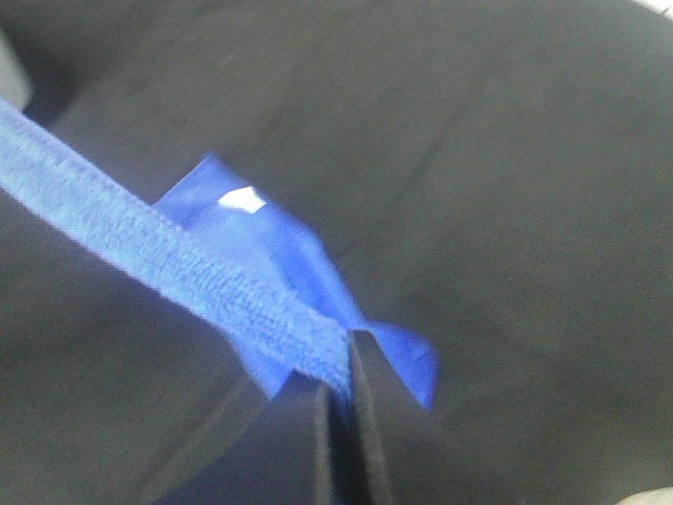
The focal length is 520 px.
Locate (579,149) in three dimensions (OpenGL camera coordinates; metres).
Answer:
(0.187, 0.065, -0.408)

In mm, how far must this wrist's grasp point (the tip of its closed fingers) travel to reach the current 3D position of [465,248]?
269

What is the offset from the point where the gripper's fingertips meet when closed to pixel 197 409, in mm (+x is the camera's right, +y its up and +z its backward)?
(-83, -73, -193)

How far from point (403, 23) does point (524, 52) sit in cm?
10.2

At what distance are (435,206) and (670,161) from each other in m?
0.189

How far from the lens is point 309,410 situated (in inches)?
3.27

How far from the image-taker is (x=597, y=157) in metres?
0.407

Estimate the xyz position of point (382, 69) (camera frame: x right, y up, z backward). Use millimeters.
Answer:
(36, 130, -419)

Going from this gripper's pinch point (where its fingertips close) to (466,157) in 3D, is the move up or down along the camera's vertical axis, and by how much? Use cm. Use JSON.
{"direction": "up", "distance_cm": 8.9}

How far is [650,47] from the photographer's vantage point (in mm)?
447

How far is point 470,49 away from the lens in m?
0.432

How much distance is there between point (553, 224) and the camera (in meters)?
0.385

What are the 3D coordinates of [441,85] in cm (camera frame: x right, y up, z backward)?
(8.3, 11.8, -41.9)

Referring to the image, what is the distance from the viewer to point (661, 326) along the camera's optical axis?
0.362 metres

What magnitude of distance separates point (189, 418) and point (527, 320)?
22.6cm

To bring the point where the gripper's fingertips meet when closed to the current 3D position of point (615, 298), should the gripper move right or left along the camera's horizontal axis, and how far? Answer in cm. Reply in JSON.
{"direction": "right", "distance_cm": 19.3}

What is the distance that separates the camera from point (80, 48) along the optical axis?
1.325 feet

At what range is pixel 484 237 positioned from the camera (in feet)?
1.237

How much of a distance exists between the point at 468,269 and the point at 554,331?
0.069 metres

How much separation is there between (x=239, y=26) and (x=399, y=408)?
0.401 metres

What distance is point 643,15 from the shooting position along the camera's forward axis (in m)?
0.459

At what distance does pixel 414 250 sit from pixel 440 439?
29.7 cm
